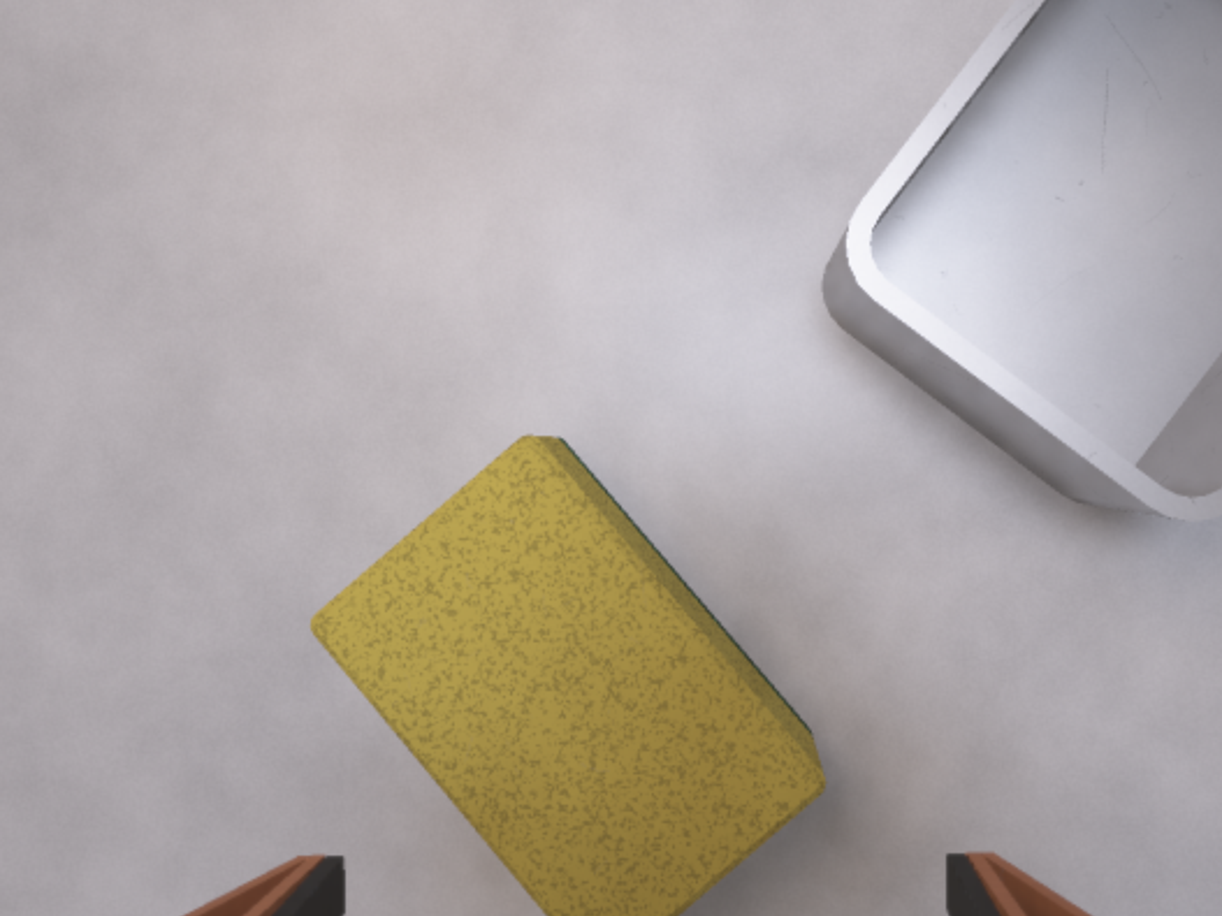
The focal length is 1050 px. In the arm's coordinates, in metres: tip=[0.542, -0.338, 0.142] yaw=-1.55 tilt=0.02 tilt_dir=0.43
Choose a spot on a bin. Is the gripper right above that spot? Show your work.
Bin: pixel (1199, 170)
Going straight down, the gripper lands at: (679, 696)
Gap right in the picture ≈ 0.125 m
Gap up in the picture ≈ 0.117 m
Picture right, in the arm's axes = (cos(yaw), sin(yaw)) = (cos(-1.55), sin(-1.55)) = (0.021, -1.000)
Picture up, in the arm's axes = (-sin(yaw), cos(yaw)) = (1.000, 0.021)
Move = gap right × picture right + gap up × picture up = 0.125 × (0.021, -1.000) + 0.117 × (1.000, 0.021) = (0.120, -0.123) m
New position = tip + move = (0.542, -0.338) + (0.120, -0.123) = (0.662, -0.461) m
Distance to move = √(0.120² + (-0.123)²) = 0.172 m
Lined up (within 0.02 m)? 0.172 ≥ 0.02, so no
